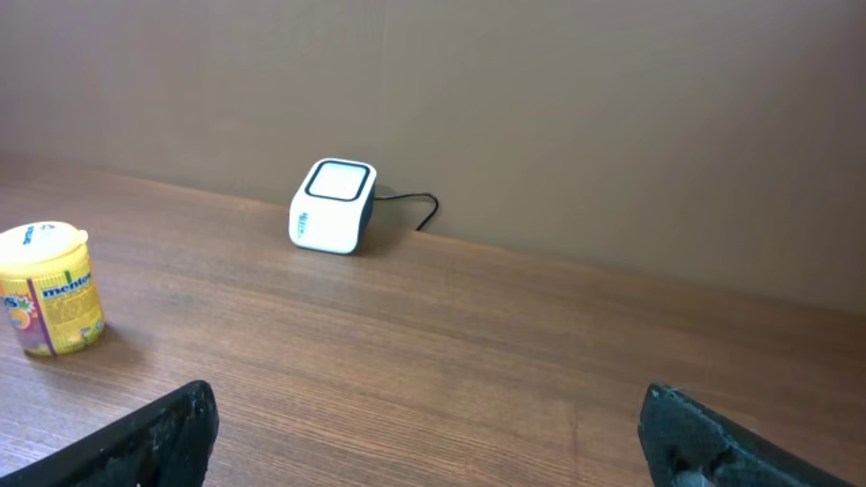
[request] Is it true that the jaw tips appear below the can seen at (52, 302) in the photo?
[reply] yes
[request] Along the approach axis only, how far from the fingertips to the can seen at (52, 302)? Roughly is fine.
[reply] 201 millimeters
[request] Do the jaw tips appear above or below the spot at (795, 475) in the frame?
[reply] above
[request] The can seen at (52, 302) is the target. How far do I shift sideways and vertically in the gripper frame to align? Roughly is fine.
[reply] left: 281 millimeters; down: 104 millimeters
